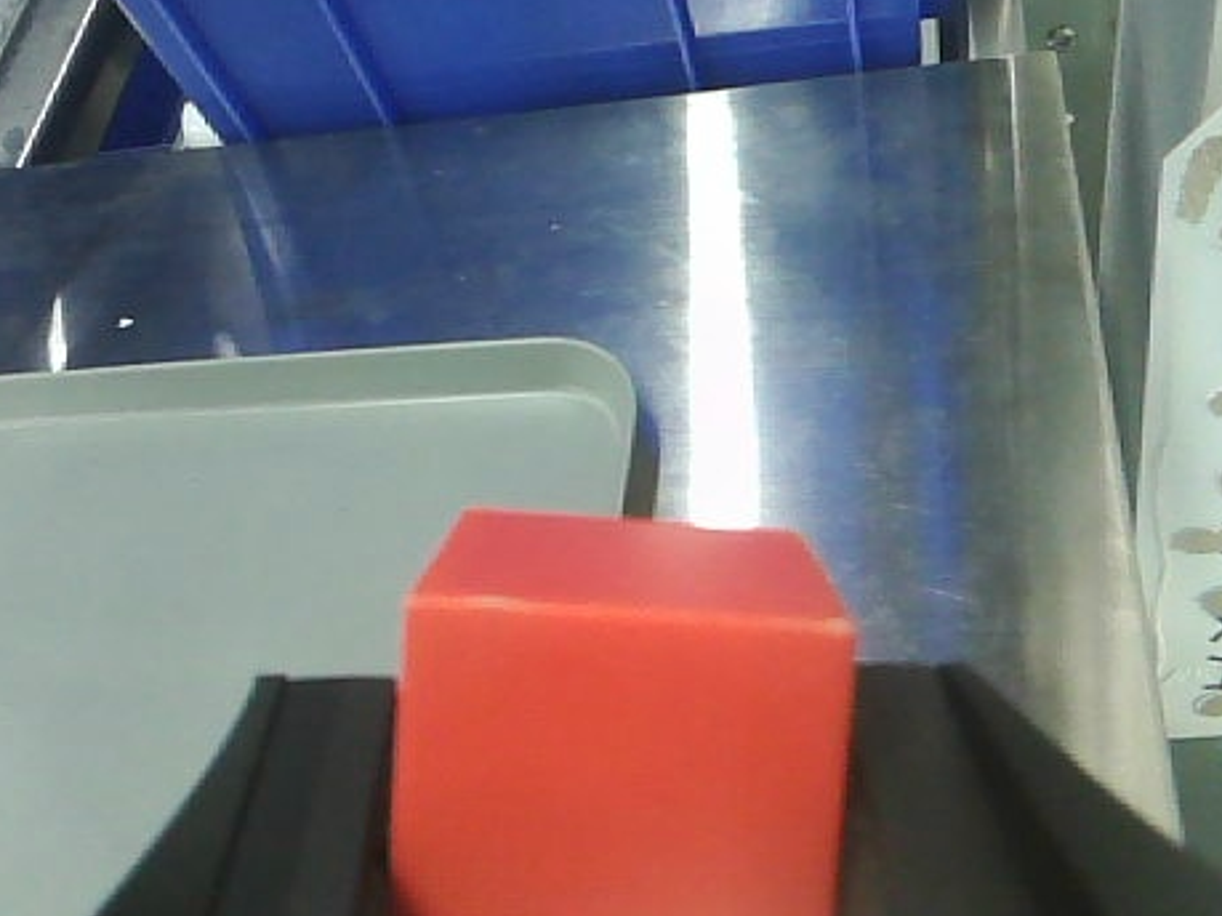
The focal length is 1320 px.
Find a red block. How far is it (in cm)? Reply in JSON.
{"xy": [624, 698], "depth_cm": 9.6}
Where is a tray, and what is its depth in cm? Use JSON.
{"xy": [33, 581], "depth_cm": 41.5}
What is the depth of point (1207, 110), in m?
0.739
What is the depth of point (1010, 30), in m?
0.510
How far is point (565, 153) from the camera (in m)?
0.509
